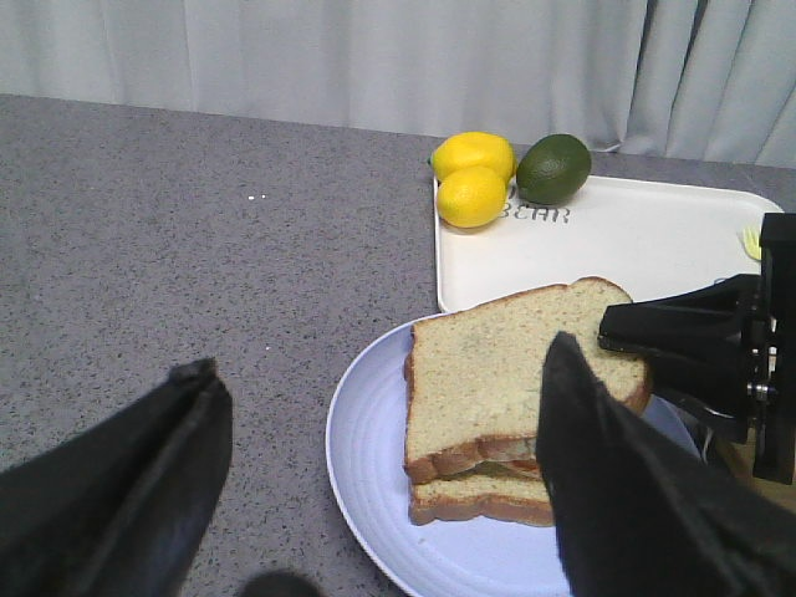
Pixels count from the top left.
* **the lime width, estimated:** 7.2 cm
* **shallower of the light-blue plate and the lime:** the light-blue plate
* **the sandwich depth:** 35.2 cm
